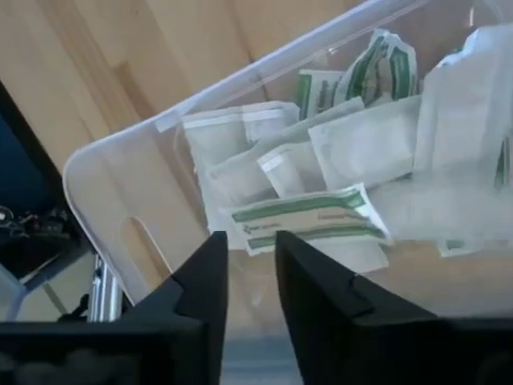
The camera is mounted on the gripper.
Q1. Any idea how wide the pale white packet at (x=290, y=167) is? Round it.
A1. 0.03 meters

Q2. Depth estimate for the pale white packet at (x=290, y=167), please. Round it.
A2. 0.18 meters

